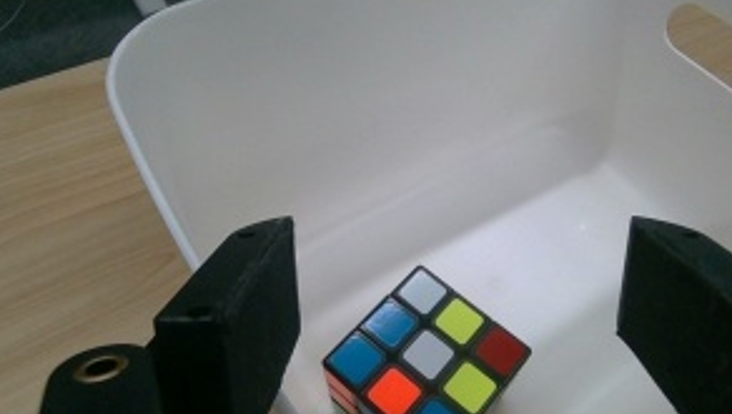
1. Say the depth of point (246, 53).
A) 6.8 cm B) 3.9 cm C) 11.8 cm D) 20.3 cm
D) 20.3 cm
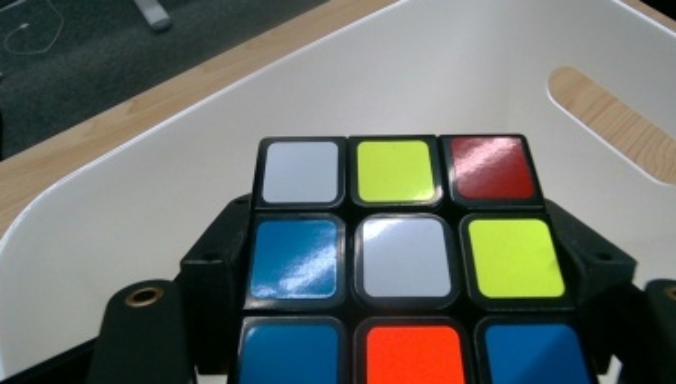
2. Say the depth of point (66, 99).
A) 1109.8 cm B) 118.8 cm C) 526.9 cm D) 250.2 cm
B) 118.8 cm
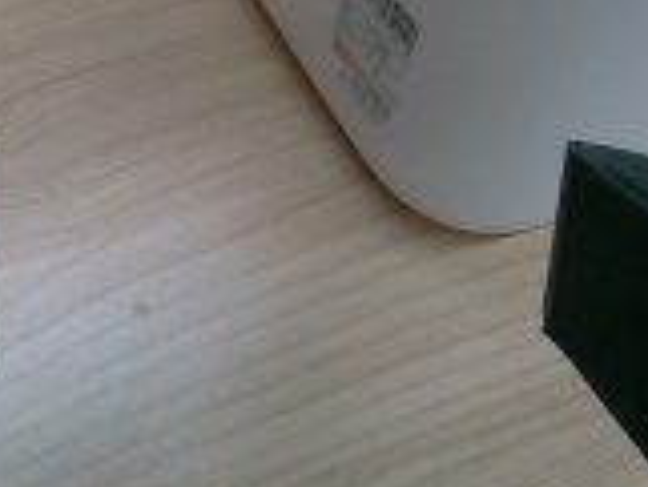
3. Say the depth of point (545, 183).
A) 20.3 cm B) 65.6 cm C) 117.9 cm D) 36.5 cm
A) 20.3 cm
